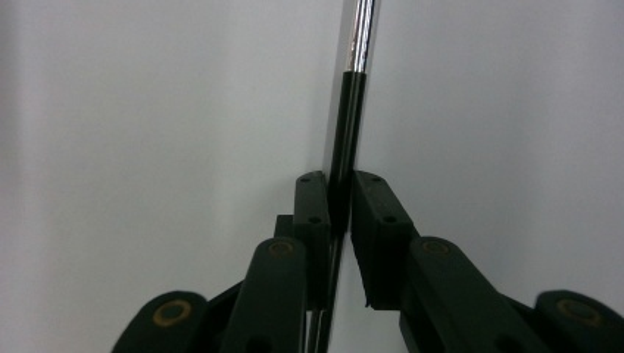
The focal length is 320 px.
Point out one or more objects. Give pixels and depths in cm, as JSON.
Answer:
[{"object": "pen", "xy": [346, 133], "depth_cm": 10.3}]

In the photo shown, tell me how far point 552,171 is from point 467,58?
4.9 cm

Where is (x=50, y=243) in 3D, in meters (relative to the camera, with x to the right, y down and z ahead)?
(-0.094, 0.024, 0.114)

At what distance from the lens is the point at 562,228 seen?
0.110 metres

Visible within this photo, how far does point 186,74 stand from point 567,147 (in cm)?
13.0

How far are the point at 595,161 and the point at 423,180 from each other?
2.31 inches

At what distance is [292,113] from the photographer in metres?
0.107

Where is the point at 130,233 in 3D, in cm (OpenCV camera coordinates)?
(-6.5, 2.0, 11.3)

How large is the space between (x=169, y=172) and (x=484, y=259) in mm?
114

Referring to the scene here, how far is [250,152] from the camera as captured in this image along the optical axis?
4.27 inches

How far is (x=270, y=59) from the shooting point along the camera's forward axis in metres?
0.105

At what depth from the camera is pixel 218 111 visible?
10.7cm

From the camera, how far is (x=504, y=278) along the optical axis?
0.370 feet

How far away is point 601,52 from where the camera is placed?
0.339ft

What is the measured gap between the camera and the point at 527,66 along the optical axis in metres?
0.104
